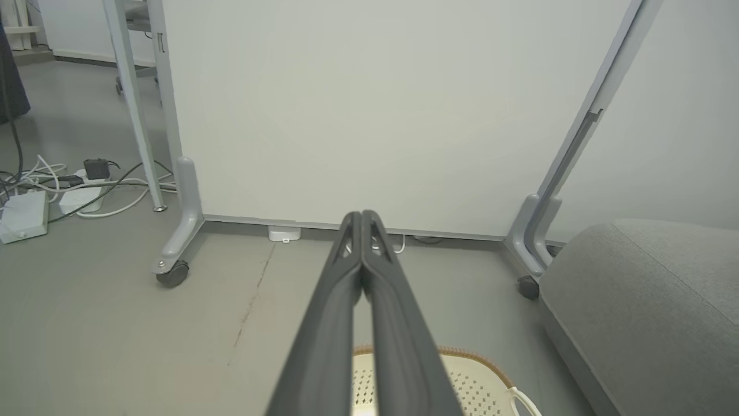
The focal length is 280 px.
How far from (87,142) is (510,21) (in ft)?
5.574

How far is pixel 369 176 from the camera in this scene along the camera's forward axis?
2.488ft

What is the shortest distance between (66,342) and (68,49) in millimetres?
3267

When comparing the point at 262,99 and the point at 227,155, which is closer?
the point at 262,99

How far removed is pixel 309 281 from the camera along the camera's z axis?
2.417ft

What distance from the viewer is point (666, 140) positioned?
2.519ft

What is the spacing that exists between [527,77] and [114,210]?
1221mm

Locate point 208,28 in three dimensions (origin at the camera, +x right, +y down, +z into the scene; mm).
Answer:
(-324, -342, 556)

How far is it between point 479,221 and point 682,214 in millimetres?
734

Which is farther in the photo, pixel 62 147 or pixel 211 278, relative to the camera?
pixel 62 147

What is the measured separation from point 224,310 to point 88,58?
10.563 feet

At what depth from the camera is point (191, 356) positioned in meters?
0.530

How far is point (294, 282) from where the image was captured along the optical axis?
721mm

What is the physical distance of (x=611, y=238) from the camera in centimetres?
52.9

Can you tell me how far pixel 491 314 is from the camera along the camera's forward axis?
2.413 feet

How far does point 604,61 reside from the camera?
25.63 inches

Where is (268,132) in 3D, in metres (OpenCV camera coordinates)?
(-0.243, -0.158, 0.676)

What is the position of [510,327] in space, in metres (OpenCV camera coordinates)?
(0.353, 0.325, 0.706)

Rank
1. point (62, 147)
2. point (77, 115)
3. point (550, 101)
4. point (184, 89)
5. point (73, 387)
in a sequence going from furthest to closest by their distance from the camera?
1. point (77, 115)
2. point (62, 147)
3. point (550, 101)
4. point (184, 89)
5. point (73, 387)

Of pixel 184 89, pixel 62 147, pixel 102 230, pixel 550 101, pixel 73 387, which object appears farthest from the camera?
pixel 62 147

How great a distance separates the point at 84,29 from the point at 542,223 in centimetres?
372.5

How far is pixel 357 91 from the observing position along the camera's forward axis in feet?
2.114
